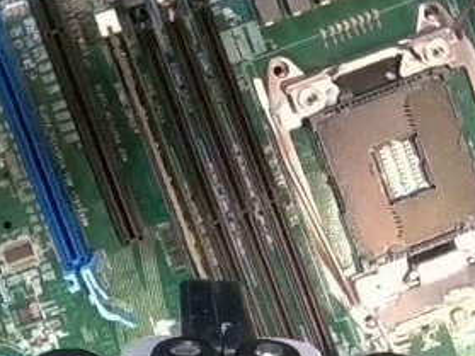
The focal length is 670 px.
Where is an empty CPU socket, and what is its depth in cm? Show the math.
Location: (404, 178)
Edges: (375, 94), (428, 247)
Apparent size = √((428 - 375)² + (247 - 94)²) = 162 px
Actual size ≈ 5.7 cm
Distance = focal length · actual size / apparent size = 670 · 5.7 / 162 = 23.6 cm
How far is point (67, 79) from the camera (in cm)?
22.0
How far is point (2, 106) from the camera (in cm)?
22.1
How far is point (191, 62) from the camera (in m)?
0.226
